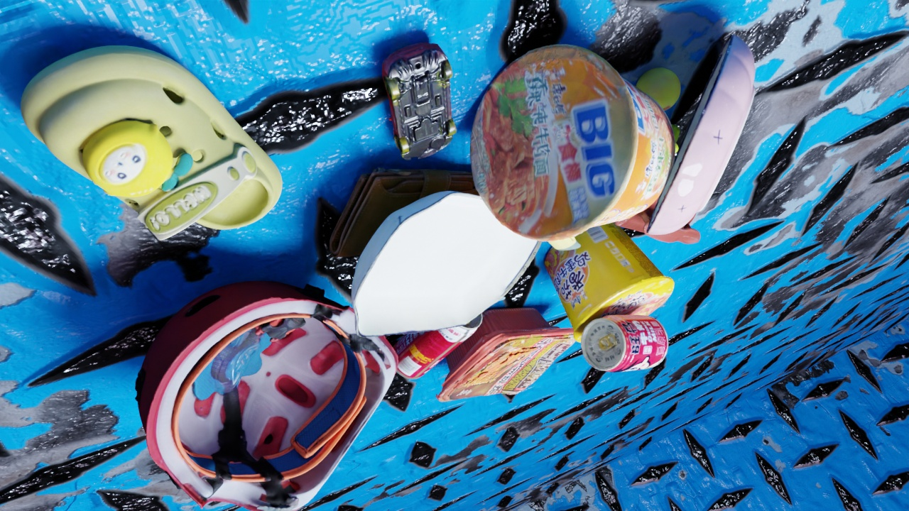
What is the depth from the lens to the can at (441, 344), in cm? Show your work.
Edges: (394, 346), (481, 322)
True size parallel to the image plane ≈ 10.8 cm
Size in pixels = √((481 - 394)² + (346 - 322)²) = 90 px
Focal length ≈ 650 px
Depth = focal length × true size / size in pixels = 650 × 10.8 / 90 = 78.0 cm
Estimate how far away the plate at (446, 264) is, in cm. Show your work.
Edges: (357, 261), (532, 261)
True size parallel to the image plane ≈ 16.8 cm
Size in pixels = 532 - 357 = 175 px
Depth = focal length × true size / size in pixels = 650 × 16.8 / 175 = 62.4 cm
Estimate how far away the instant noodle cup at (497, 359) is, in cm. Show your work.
Edges: (440, 401), (534, 309)
True size parallel to the image plane ≈ 18.7 cm
Size in pixels = √((534 - 440)² + (401 - 309)²) = 132 px
Depth = focal length × true size / size in pixels = 650 × 18.7 / 132 = 92.1 cm
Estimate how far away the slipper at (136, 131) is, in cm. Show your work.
Edges: (57, 61), (254, 222)
True size parallel to the image plane ≈ 16.5 cm
Size in pixels = √((254 - 57)² + (222 - 61)²) = 254 px
Depth = focal length × true size / size in pixels = 650 × 16.5 / 254 = 42.2 cm
